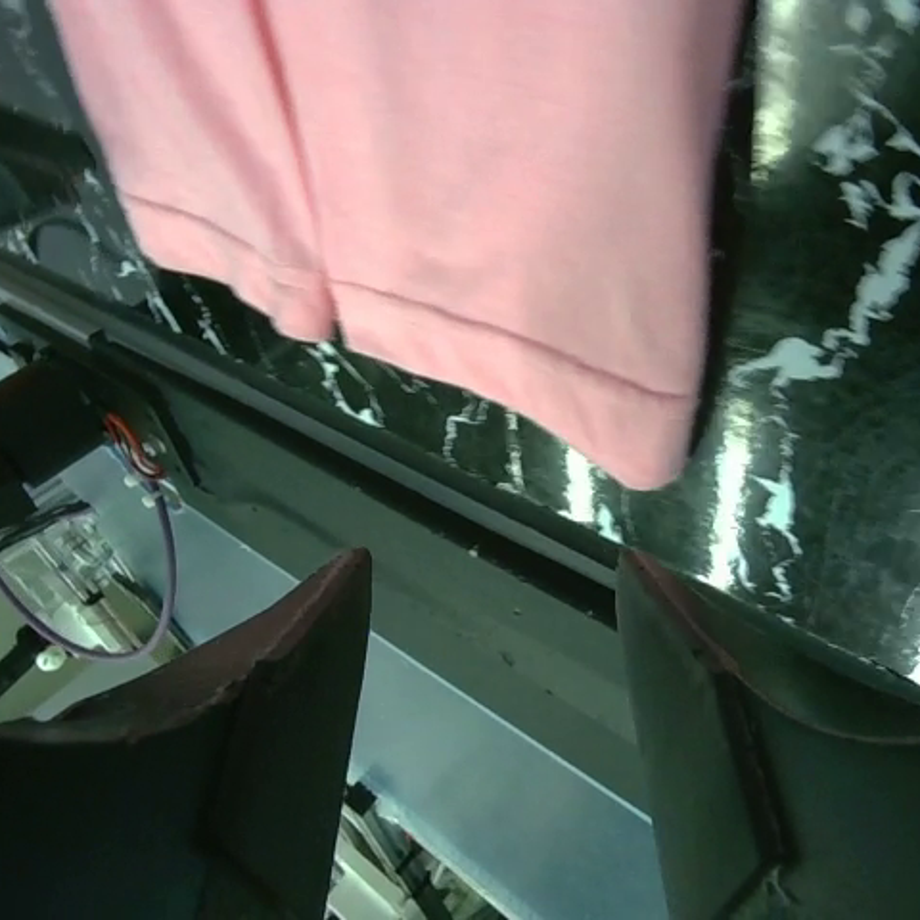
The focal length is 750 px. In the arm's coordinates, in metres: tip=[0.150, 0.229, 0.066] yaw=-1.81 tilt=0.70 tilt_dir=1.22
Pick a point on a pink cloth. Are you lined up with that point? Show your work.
Pink cloth: at (464, 181)
Where the gripper would land if it went straight down: (613, 448)
Error right in the picture ~ -0.048 m
Error up in the picture ~ 0.048 m
Picture right, in the arm's axes = (cos(yaw), sin(yaw)) = (cos(-1.81), sin(-1.81)) = (-0.237, -0.972)
Picture up, in the arm's axes = (-sin(yaw), cos(yaw)) = (0.972, -0.237)
Move = error right * picture right + error up * picture up = -0.048 * (-0.237, -0.972) + 0.048 * (0.972, -0.237) = (0.058, 0.035) m
Goal = tip + move = (0.150, 0.229) + (0.058, 0.035) = (0.208, 0.264) m
Distance to move = sqrt(0.058**2 + 0.035**2) = 0.068 m
Lined up (within 0.02 m)? 0.068 >= 0.02, so no
